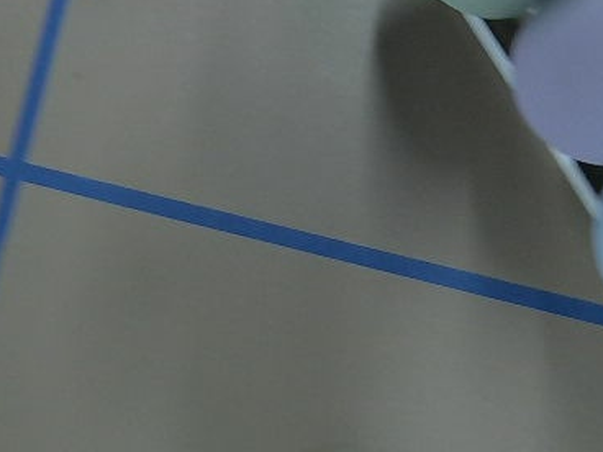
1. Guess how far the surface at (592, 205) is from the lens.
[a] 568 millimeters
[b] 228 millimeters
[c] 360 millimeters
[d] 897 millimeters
c
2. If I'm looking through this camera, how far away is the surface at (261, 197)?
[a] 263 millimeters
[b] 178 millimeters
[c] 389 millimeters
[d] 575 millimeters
c
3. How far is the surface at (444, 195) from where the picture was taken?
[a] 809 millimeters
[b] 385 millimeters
b
